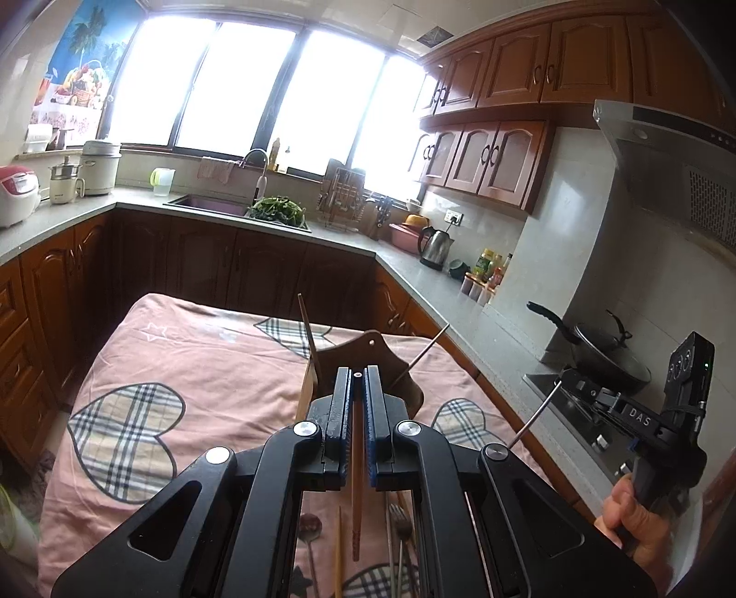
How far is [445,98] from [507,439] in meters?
1.680

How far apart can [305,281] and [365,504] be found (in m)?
1.234

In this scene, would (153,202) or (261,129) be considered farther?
(261,129)

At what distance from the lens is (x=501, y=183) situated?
103.8 centimetres

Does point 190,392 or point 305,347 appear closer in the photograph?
point 190,392

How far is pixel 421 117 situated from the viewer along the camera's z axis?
151.8 cm

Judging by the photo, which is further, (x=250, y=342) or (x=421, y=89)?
(x=421, y=89)

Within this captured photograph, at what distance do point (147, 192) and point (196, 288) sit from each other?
2.349 feet

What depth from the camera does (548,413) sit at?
0.518 meters

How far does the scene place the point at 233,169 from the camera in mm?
1539

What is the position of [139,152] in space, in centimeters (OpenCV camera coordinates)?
(-144.5, -100.0, 129.8)

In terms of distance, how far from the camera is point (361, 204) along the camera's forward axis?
5.635 ft

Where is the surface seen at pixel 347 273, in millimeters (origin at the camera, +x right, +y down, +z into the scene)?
(-32, -145, 1477)

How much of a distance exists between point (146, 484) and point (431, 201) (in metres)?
2.244

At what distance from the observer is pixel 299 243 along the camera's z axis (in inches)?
52.99

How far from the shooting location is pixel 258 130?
163.3 cm

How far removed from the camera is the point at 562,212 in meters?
0.780

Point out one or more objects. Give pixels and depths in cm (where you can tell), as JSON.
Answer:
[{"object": "pink cloth", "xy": [193, 368], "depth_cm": 41.6}, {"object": "wooden chopstick", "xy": [357, 483]}, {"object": "loose chopstick", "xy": [339, 552]}, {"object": "fork", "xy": [398, 520], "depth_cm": 28.6}, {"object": "spoon", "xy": [309, 529], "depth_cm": 24.5}, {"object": "wooden holder", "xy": [373, 353], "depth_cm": 36.7}]
